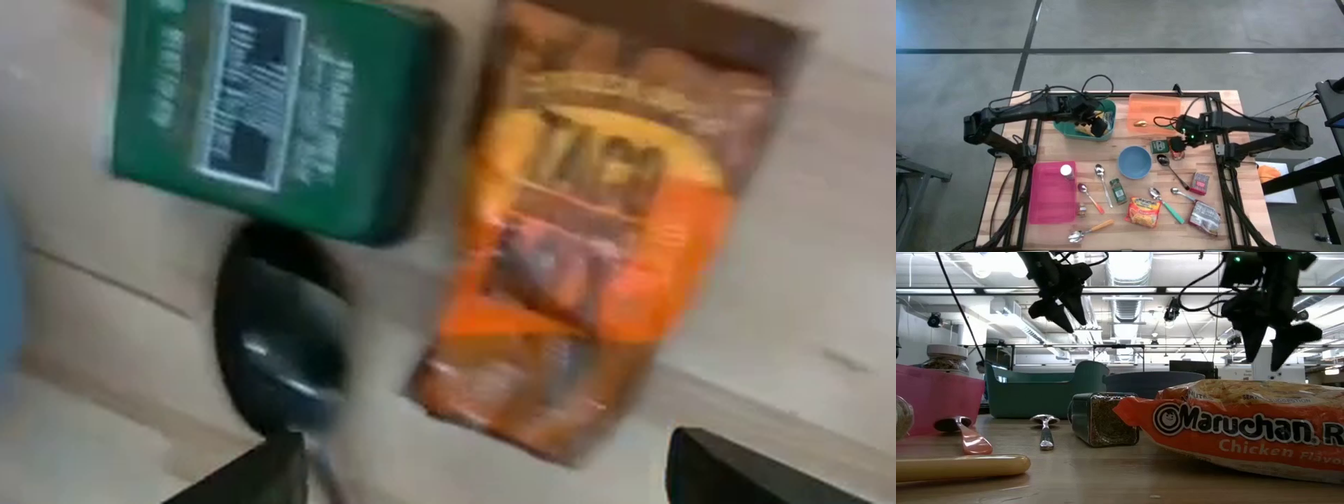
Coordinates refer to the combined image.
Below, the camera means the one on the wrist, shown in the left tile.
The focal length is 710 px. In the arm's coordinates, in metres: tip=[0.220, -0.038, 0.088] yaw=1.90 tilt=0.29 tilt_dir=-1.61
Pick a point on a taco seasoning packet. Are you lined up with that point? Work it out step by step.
Taco seasoning packet: pixel (600, 238)
Spot straight below the gripper: (560, 350)
Error right in the image ~ 0.008 m
Error up in the image ~ 0.027 m
Image right, in the arm's axes = (cos(yaw), sin(yaw)) = (cos(1.90), sin(1.90)) = (-0.323, 0.946)
Image up, in the arm's axes = (-sin(yaw), cos(yaw)) = (-0.946, -0.323)
Move = error right * image right + error up * image up = 0.008 * (-0.323, 0.946) + 0.027 * (-0.946, -0.323) = (-0.028, -0.001) m
Target = tip + move = (0.220, -0.038) + (-0.028, -0.001) = (0.192, -0.039) m
Length of the move = sqrt((-0.028)**2 + (-0.001)**2) = 0.028 m
Lined up (within 0.02 m)? 0.028 >= 0.02, so no
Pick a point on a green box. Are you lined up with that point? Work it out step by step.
Green box: pixel (273, 94)
Spot straight below the gripper: (560, 350)
Error right in the image ~ -0.072 m
Error up in the image ~ 0.062 m
Image right, in the arm's axes = (cos(yaw), sin(yaw)) = (cos(1.90), sin(1.90)) = (-0.323, 0.946)
Image up, in the arm's axes = (-sin(yaw), cos(yaw)) = (-0.946, -0.323)
Move = error right * image right + error up * image up = -0.072 * (-0.323, 0.946) + 0.062 * (-0.946, -0.323) = (-0.035, -0.088) m
Target = tip + move = (0.220, -0.038) + (-0.035, -0.088) = (0.185, -0.126) m
Length of the move = sqrt((-0.035)**2 + (-0.088)**2) = 0.095 m
Lined up (within 0.02 m)? 0.095 >= 0.02, so no
